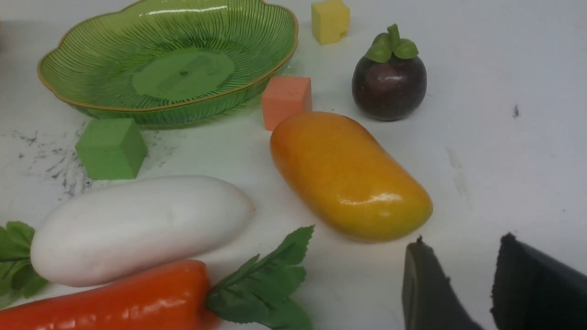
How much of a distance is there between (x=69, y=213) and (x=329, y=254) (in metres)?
0.153

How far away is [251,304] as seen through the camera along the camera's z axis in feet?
0.684

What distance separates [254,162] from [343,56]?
0.610 feet

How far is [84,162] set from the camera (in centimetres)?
31.3

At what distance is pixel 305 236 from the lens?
0.205 m

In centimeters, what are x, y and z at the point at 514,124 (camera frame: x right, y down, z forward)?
(17.5, -4.0, 34.5)

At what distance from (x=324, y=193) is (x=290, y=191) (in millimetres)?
66

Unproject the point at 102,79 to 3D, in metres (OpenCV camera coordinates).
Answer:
(-0.206, -0.095, 0.429)

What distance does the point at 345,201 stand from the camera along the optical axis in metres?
0.235

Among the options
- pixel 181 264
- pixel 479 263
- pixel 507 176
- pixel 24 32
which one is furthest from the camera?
pixel 24 32

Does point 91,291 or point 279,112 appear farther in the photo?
point 279,112

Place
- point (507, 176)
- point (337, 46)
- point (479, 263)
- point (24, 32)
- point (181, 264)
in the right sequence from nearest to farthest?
point (181, 264), point (479, 263), point (507, 176), point (337, 46), point (24, 32)

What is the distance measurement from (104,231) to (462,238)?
0.698 feet

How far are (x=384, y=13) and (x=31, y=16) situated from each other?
48.5 centimetres

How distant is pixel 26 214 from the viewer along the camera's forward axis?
301 millimetres

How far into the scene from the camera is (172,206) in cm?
23.9

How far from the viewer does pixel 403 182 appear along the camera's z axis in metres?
0.238

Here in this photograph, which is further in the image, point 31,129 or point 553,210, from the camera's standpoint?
point 31,129

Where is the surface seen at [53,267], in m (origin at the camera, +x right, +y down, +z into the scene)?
(-0.136, 0.052, 0.228)

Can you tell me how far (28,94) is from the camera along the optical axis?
42.6 cm

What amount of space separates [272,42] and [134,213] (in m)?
0.270

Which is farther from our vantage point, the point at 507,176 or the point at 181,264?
the point at 507,176

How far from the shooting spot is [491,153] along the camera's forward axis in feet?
1.053
